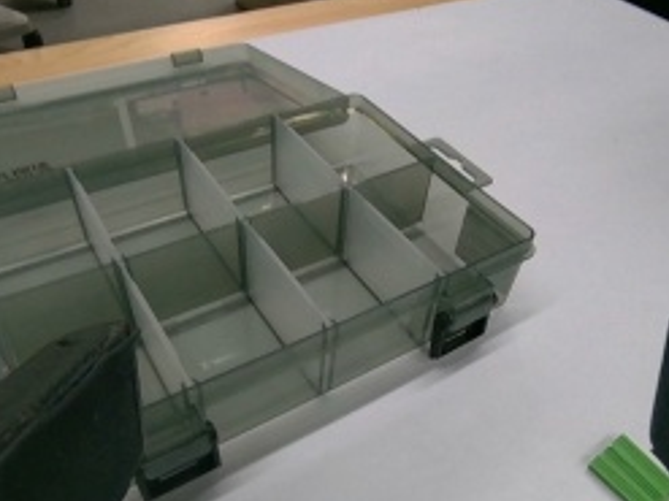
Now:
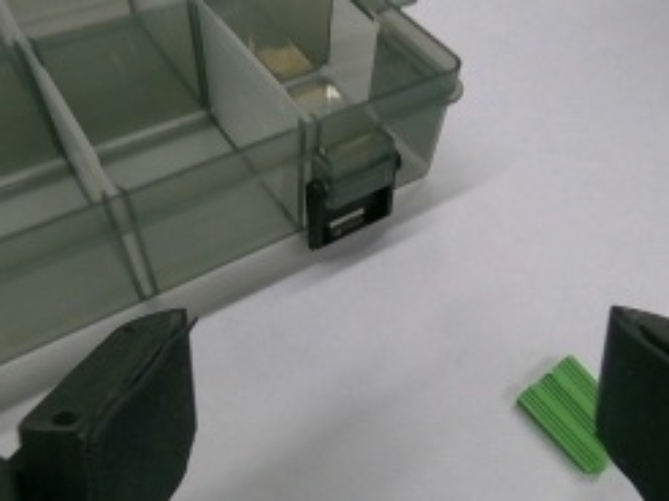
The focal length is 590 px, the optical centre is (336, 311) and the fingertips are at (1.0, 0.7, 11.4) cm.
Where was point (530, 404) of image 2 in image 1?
[598, 468]
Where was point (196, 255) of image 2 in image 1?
[358, 364]
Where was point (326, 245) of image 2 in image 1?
[442, 355]
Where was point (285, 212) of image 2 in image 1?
[409, 333]
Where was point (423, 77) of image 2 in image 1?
[510, 242]
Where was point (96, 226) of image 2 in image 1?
[315, 346]
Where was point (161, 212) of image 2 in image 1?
[350, 336]
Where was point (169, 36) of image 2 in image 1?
[321, 210]
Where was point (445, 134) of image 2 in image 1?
[519, 276]
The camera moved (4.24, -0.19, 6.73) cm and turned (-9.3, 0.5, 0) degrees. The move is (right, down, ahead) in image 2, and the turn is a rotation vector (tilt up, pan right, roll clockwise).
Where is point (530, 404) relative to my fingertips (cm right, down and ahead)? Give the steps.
In image 1: (598, 468)
Lens distortion: small
With the camera's turn undone = (598, 468) rotated by (9.3, -0.5, 0) degrees = (584, 368)
Shift in x = 584 - 530 = 54 px
Pixels from centre = 584 - 336 = 248 px
Depth = (focal length * move right - pixels from centre * move ahead) / shift = (590 * 4.24 - 248 * 6.73) / 54 = (2501.6 - 1669.04) / 54 = 832.56 / 54 = 15.4 cm
Right of the camera = (x - centre x) * depth / focal length = (530 - 336) * 15.4 / 590 = 5.1 cm
Down from the camera = (y - centre y) * depth / focal length = (404 - 311) * 15.4 / 590 = 2.4 cm
From the fingertips = (right, down, depth) - fingertips = (5.1, 2.4, 15.4) - (1.0, 0.7, 11.4) = (4.1, 1.7, 4.0) cm
Between the fingers? no
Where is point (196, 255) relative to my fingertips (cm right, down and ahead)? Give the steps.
In image 1: (358, 364)
Lens distortion: small
With the camera's turn undone = (358, 364) rotated by (9.3, -0.5, 0) degrees = (353, 268)
Shift in x = 353 - 196 = 157 px
Pixels from centre = 353 - 336 = 17 px
Depth = (focal length * move right - pixels from centre * move ahead) / shift = (590 * 4.24 - 17 * 6.73) / 157 = (2501.6 - 114.41) / 157 = 2387.19 / 157 = 15.2 cm
Right of the camera = (x - centre x) * depth / focal length = (196 - 336) * 15.2 / 590 = -3.6 cm
Down from the camera = (y - centre y) * depth / focal length = (255 - 311) * 15.2 / 590 = -1.4 cm
From the fingertips = (right, down, depth) - fingertips = (-3.6, -1.4, 15.2) - (1.0, 0.7, 11.4) = (-4.6, -2.1, 3.8) cm
Between the fingers? no
